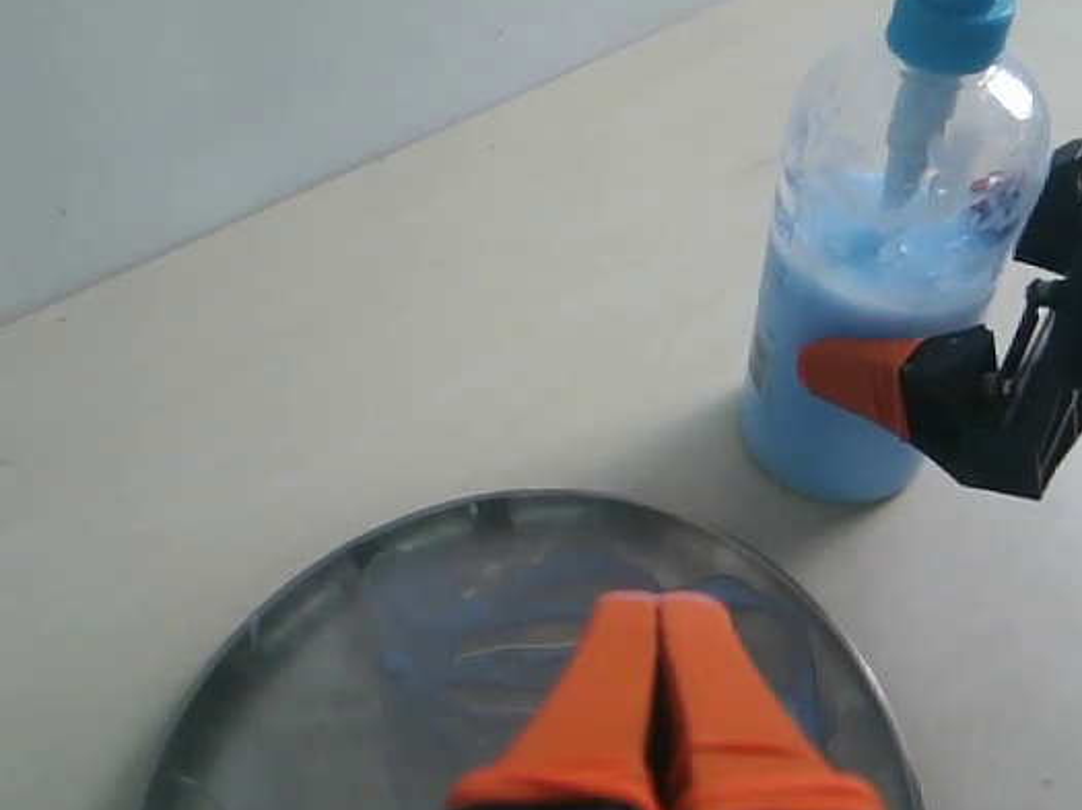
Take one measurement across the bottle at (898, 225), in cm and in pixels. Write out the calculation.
Real size: about 7.7 cm
Opposite edges: (781, 176), (1003, 270)
Size in pixels = sqrt((1003 - 781)^2 + (270 - 176)^2) = 241 px
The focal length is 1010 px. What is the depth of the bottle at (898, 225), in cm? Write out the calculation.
Distance = focal length * real size / size in pixels = 1010 * 7.7 / 241 = 32.3 cm
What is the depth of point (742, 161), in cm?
58.3
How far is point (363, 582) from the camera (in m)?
0.403
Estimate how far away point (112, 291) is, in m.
0.510
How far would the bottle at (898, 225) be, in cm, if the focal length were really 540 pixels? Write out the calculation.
Distance = focal length * real size / size in pixels = 540 * 7.7 / 241 = 17.3 cm
